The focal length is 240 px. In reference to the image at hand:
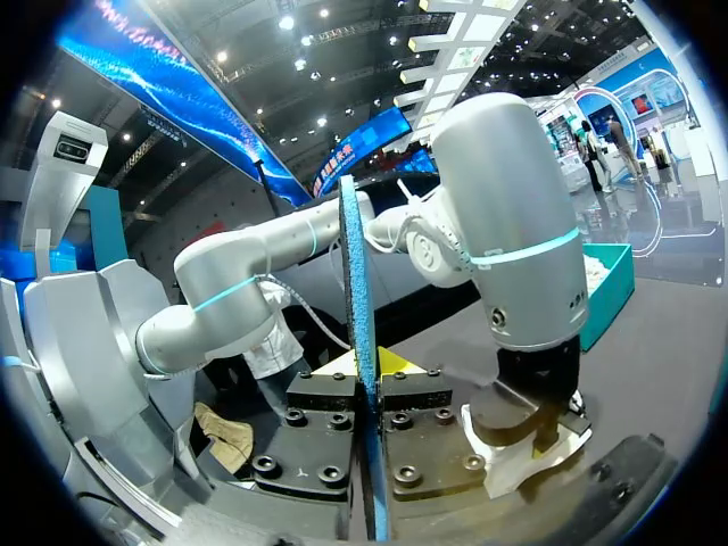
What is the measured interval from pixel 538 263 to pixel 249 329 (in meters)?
0.349

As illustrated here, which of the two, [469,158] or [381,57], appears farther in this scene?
[381,57]

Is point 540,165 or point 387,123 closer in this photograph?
point 540,165

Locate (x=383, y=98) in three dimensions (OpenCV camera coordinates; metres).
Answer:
(0.419, -4.601, 5.656)

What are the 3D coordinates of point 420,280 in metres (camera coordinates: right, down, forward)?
(0.586, 0.210, 2.708)

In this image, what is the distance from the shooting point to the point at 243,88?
12.833 ft

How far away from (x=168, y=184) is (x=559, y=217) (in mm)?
8536

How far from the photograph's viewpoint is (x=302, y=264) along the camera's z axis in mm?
2622

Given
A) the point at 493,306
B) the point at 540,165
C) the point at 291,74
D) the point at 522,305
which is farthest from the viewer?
the point at 291,74

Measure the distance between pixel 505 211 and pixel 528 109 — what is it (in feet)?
0.271

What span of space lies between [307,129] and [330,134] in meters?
0.712

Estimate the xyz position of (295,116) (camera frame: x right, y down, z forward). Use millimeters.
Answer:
(-1963, -3870, 5371)

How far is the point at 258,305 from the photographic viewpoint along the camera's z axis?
12.97 inches

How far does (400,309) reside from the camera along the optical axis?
8.939 feet

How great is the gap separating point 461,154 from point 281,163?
693.0 centimetres

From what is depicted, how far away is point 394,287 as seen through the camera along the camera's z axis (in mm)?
2694

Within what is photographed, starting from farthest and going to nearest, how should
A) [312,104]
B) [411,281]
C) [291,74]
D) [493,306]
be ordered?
1. [312,104]
2. [291,74]
3. [411,281]
4. [493,306]

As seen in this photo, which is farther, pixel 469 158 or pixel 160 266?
pixel 160 266

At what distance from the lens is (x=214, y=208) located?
18.811 ft

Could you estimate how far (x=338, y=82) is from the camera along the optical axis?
4757 mm

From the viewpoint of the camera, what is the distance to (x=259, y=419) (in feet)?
5.100

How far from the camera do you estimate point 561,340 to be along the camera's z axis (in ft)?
0.406

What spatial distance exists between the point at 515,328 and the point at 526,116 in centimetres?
14.9
